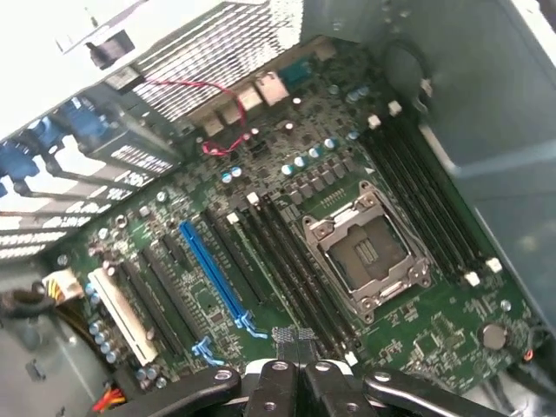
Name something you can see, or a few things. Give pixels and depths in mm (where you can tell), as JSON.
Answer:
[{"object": "red cable", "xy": [241, 109]}, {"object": "empty socket", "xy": [365, 252], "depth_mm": 286}]

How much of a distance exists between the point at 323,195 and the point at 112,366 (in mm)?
230

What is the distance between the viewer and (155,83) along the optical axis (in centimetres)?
19.4

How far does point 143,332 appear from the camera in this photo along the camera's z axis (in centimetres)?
28.5

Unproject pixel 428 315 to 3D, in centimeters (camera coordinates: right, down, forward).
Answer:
(12.7, 8.7, 28.5)

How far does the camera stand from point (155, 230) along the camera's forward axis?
11.44 inches

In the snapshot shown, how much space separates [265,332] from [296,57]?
0.226 metres

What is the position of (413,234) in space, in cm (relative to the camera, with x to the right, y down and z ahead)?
(11.1, 1.8, 28.0)

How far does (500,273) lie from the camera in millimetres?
285

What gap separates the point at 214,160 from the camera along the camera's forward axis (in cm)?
29.1

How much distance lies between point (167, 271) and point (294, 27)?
213mm

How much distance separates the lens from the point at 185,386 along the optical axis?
0.303 feet

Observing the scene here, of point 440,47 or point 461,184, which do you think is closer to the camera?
point 440,47

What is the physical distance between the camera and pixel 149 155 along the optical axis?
22.9cm

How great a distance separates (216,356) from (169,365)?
0.134ft

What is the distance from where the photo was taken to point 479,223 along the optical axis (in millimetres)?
282

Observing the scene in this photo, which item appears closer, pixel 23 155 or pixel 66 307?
pixel 23 155

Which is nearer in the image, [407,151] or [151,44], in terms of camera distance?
[151,44]
